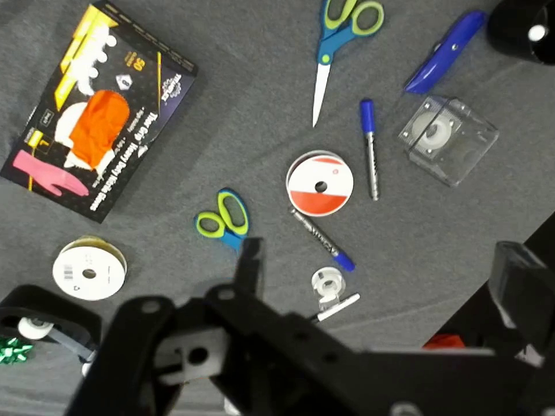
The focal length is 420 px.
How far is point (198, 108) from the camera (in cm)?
58.2
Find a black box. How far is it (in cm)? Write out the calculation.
Position in the image: (120, 82)
Edges: (53, 200), (147, 32)
Apparent size = sqrt((147 - 53)**2 + (200 - 32)**2) = 193 px
Physical size ~ 24.6 cm
Depth = focal length * physical size / apparent size = 420 * 24.6 / 193 = 53.5 cm
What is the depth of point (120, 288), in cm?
69.5
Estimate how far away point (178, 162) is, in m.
0.612
